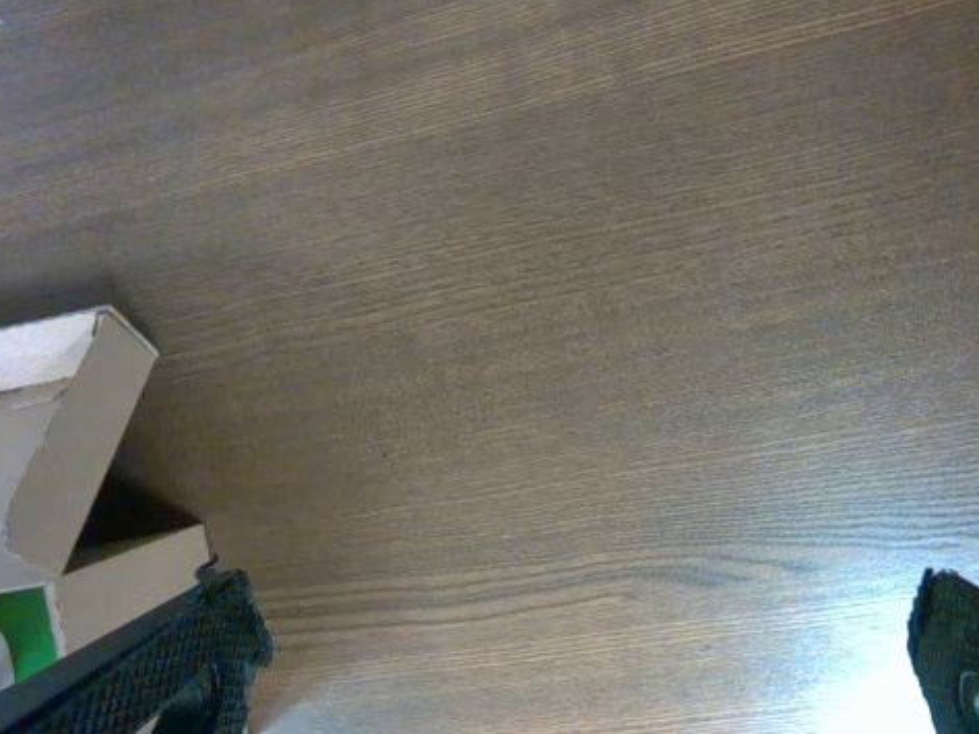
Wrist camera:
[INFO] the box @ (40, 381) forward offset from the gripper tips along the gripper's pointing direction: 275 mm
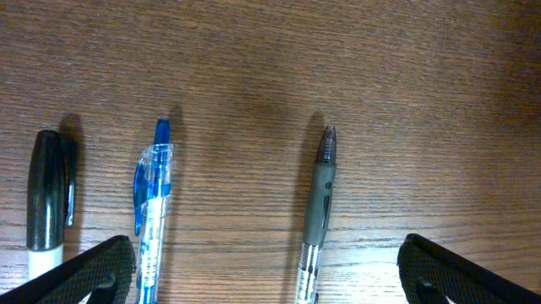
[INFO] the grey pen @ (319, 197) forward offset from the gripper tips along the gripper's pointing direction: 33 mm
